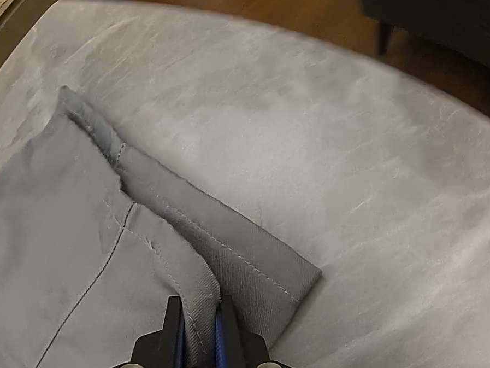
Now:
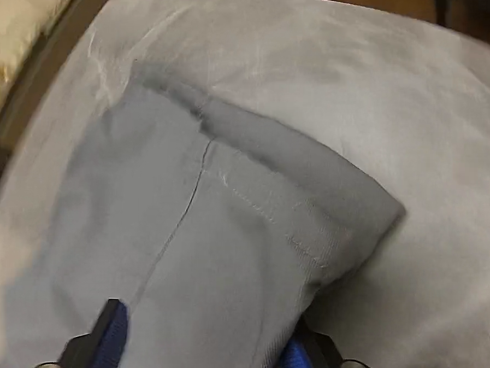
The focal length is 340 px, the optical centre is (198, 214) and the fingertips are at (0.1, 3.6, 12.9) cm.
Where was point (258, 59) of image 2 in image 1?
[193, 80]
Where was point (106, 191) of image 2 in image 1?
[24, 224]
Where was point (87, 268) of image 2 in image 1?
[4, 302]
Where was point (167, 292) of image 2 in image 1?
[84, 338]
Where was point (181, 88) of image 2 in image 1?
[103, 127]
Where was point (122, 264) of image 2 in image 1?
[37, 306]
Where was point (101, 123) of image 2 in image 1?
[22, 154]
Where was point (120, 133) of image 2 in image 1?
[40, 167]
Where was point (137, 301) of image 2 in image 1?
[50, 345]
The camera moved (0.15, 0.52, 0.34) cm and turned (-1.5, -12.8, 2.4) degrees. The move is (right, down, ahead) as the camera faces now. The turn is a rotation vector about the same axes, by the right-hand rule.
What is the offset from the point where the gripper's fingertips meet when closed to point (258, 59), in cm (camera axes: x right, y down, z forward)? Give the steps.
In image 1: (193, 80)
Lens distortion: too large to triangulate
Estimated depth: about 16.9 cm
Right of the camera: about 3.3 cm
Down from the camera: about -8.5 cm
From the fingertips = (right, down, depth) - fingertips = (3.3, -8.5, 16.9) - (0.1, 3.6, 12.9) = (3.2, -12.1, 4.0) cm
If I closed now, would that point be between the fingertips? no
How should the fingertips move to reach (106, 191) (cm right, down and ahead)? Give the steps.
In image 1: (24, 224)
Lens distortion: too large to triangulate
Estimated depth: about 23.2 cm
Right of the camera: about -6.4 cm
Down from the camera: about -1.7 cm
From the fingertips = (right, down, depth) - fingertips = (-6.4, -1.7, 23.2) - (0.1, 3.6, 12.9) = (-6.5, -5.3, 10.3) cm
If I closed now, would that point be between the fingertips? no
